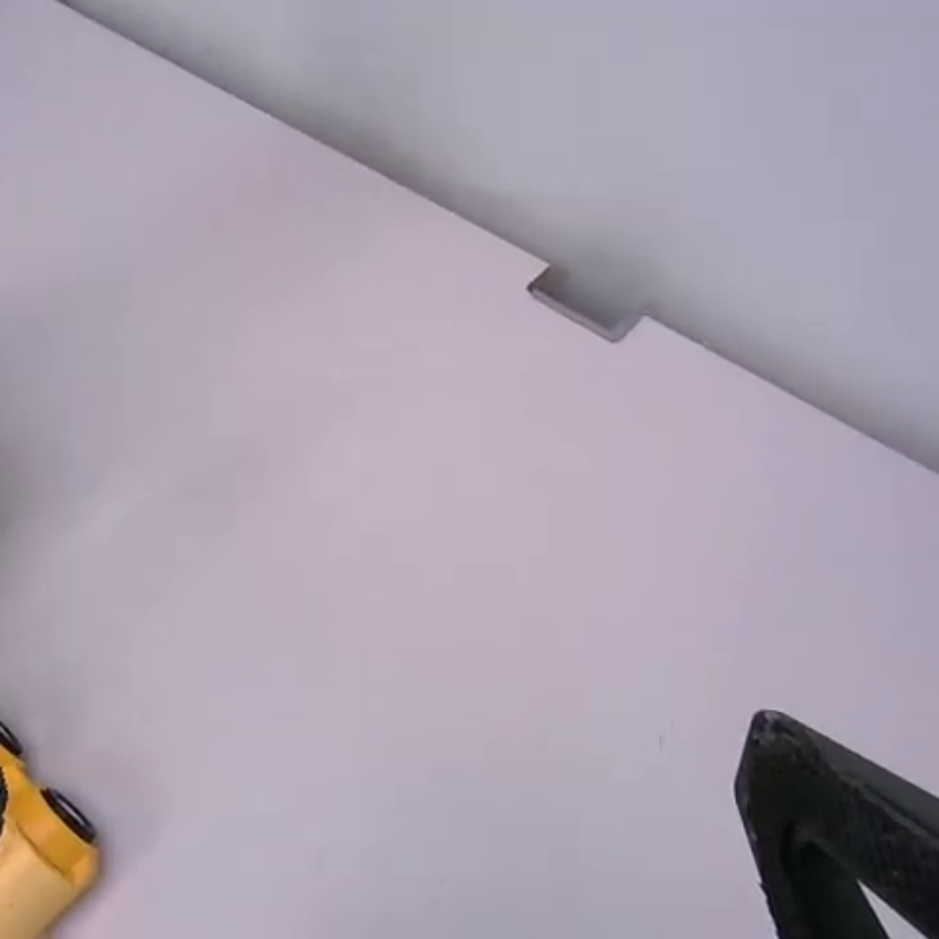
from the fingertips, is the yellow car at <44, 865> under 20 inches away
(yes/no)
Yes.

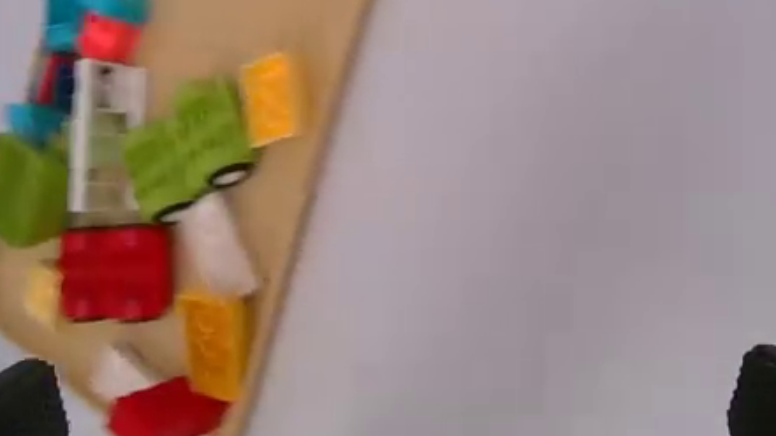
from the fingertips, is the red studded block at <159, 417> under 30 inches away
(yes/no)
Yes.

